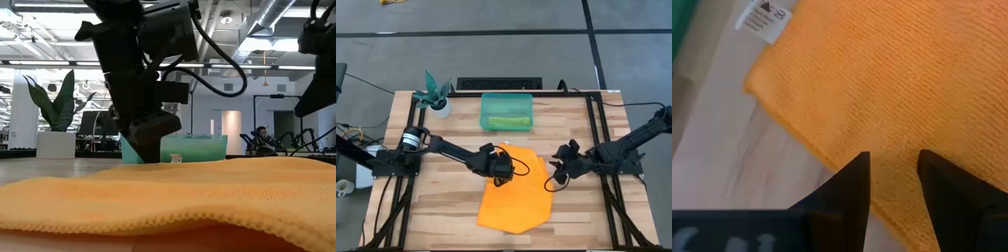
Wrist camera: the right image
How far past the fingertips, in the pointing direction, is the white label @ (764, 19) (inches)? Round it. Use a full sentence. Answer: The fingertips would draw level with the white label @ (764, 19) after a forward move of 2 inches.
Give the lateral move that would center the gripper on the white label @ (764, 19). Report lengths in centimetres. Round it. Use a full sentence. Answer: The side-to-side move that centers the gripper on the white label @ (764, 19) is 7 centimetres to the left.
